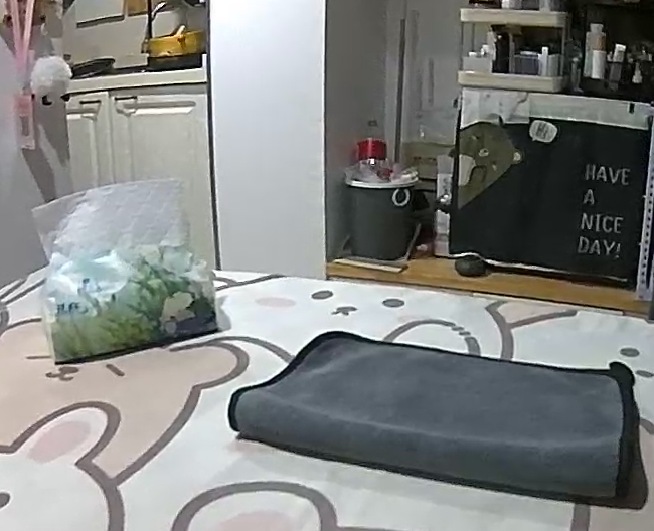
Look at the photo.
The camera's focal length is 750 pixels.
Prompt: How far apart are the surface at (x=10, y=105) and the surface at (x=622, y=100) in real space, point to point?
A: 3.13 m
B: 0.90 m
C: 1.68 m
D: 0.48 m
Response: C

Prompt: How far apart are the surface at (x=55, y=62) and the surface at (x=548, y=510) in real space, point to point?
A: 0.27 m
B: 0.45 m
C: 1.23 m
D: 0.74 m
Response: C

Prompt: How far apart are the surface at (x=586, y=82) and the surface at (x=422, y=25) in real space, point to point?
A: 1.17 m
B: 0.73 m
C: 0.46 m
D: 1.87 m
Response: B

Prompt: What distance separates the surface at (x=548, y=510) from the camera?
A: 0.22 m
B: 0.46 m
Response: B

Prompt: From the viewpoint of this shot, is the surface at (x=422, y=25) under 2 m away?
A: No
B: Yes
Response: A

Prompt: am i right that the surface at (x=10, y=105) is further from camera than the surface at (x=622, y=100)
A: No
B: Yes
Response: A

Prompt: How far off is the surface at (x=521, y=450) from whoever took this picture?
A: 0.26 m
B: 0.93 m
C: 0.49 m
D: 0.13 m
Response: C

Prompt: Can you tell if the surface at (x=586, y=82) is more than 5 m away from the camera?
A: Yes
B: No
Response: B

